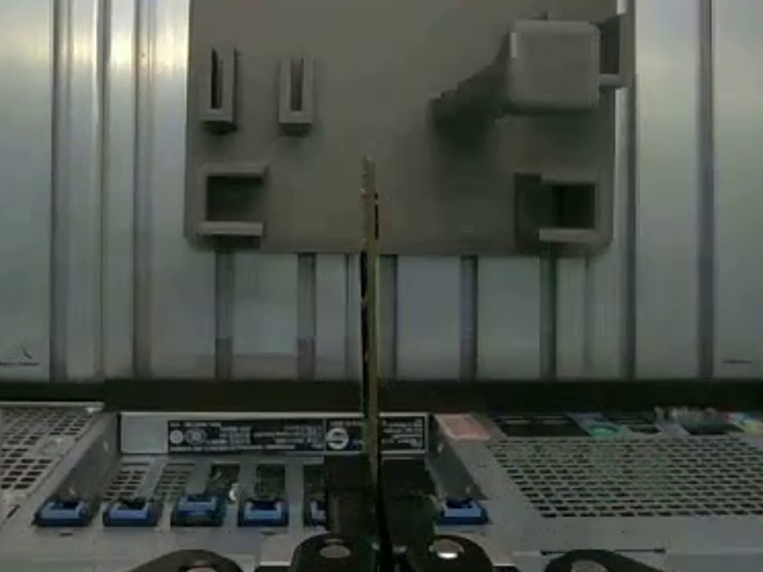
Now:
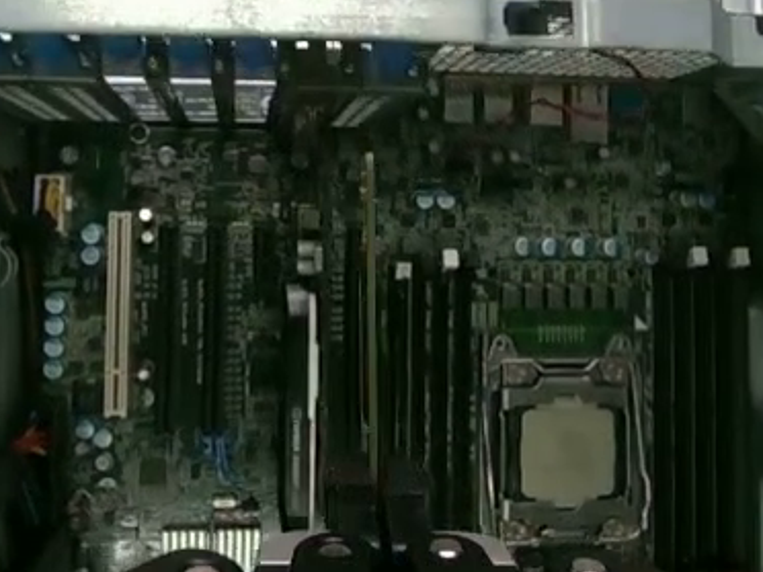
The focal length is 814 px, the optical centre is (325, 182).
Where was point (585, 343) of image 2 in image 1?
out of view
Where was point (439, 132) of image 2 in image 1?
hidden
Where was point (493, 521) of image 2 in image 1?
out of view
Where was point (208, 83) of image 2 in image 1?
hidden
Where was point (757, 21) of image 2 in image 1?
out of view
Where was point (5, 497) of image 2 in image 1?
out of view
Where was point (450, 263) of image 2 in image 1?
out of view
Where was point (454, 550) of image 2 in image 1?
on the gripper
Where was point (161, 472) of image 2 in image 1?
out of view
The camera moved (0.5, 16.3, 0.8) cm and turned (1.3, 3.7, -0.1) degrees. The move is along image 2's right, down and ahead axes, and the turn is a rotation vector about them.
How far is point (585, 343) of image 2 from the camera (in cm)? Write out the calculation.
In image 1: out of view, so can't triangulate
Depth by eye ≈ 37.0 cm
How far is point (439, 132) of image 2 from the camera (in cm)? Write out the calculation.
In image 1: hidden, so can't triangulate
Depth by eye ≈ 36.9 cm
